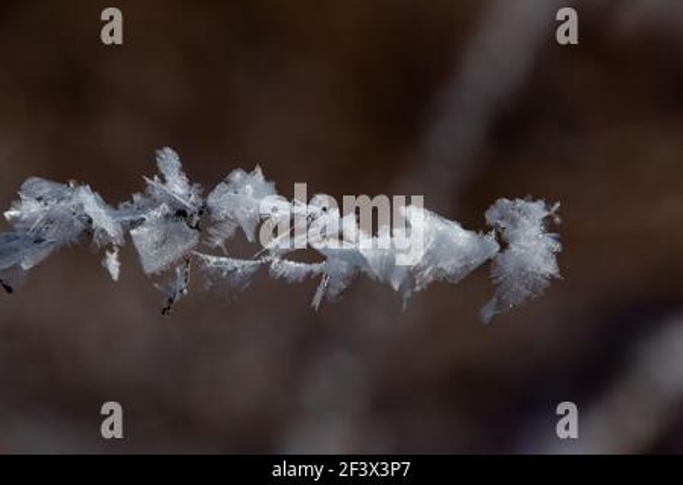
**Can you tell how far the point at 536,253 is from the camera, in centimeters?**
~10.1 centimeters.

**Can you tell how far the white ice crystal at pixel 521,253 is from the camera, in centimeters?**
~10.1 centimeters.

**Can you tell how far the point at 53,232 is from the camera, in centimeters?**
~9.7 centimeters.

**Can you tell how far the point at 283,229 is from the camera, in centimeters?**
~10.0 centimeters.

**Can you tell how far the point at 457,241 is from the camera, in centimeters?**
~9.8 centimeters.

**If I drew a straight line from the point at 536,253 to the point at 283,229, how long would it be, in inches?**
~0.9 inches.

